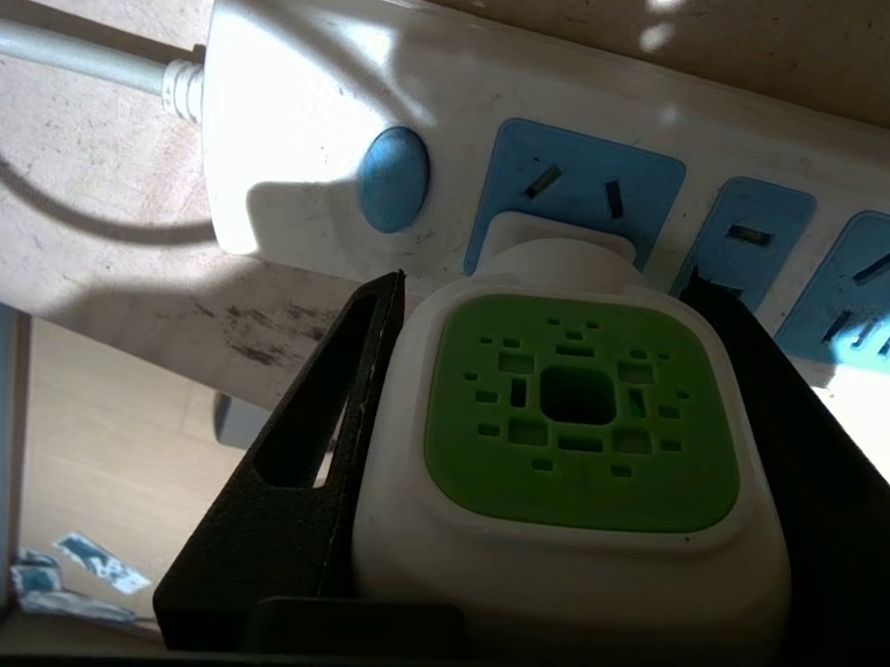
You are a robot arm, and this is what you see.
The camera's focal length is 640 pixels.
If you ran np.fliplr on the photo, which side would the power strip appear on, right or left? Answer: left
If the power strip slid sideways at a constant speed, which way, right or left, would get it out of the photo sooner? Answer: right
